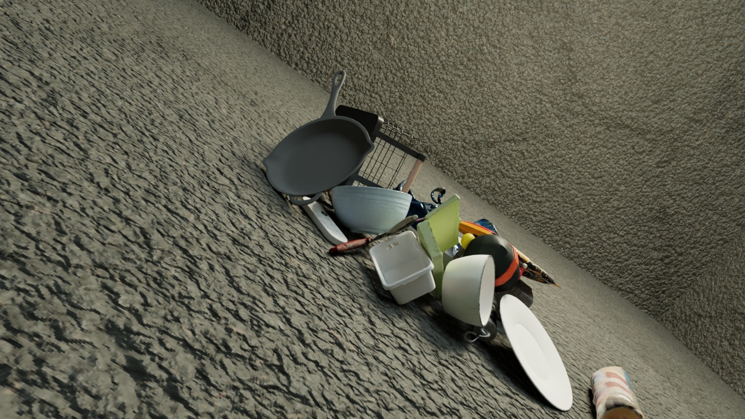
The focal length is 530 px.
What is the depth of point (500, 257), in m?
0.90
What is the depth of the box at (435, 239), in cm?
89.8
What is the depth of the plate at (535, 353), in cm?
91.3
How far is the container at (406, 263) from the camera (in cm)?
84.1
